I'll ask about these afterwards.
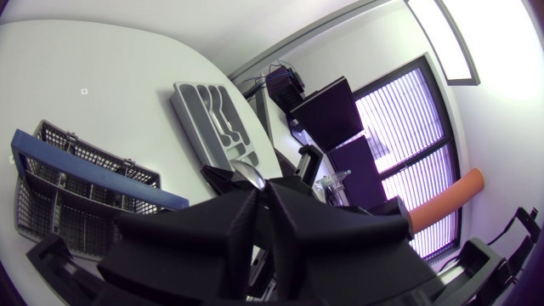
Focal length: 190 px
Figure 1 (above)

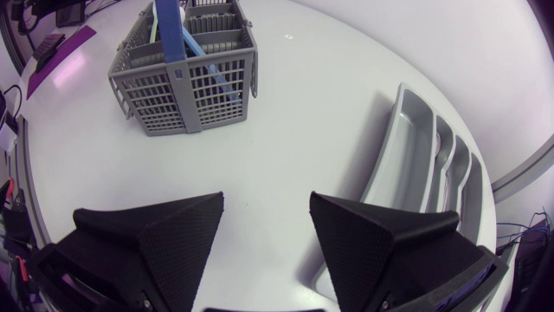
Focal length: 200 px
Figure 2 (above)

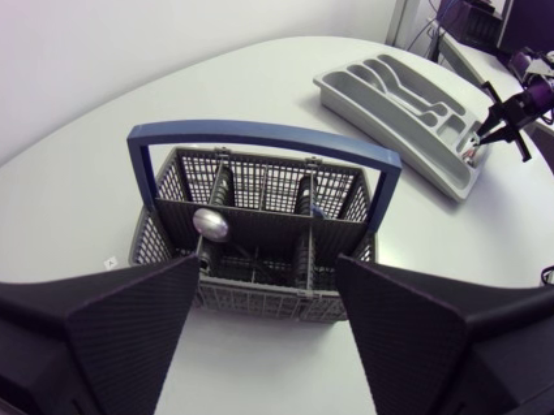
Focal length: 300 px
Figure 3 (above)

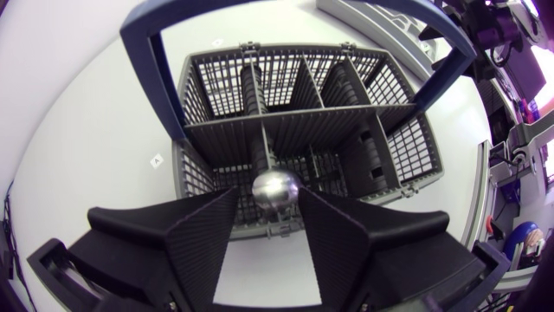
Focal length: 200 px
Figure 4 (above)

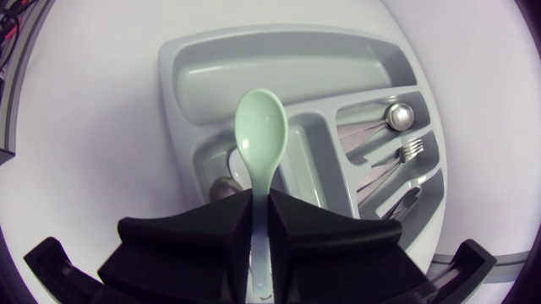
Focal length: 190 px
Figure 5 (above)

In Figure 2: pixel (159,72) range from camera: 0.15 m.
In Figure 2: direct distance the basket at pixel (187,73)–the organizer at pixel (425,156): 0.33 m.
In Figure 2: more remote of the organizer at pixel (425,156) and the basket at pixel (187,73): The organizer.
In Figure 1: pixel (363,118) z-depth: 2.13 m.
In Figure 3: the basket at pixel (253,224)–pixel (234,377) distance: 0.17 m.
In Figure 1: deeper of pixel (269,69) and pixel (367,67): Pixel (367,67).
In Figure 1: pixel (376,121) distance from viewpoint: 2.09 m.
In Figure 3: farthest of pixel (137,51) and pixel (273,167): Pixel (137,51).
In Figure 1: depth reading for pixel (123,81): 0.39 m.
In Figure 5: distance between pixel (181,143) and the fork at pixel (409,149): 0.31 m.
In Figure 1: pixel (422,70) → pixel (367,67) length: 0.81 m.
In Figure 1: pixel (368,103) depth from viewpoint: 2.08 m.
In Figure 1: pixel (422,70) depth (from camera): 1.68 m.
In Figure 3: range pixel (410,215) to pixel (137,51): 0.64 m.
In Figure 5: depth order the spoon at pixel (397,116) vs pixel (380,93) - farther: The spoon at pixel (397,116).
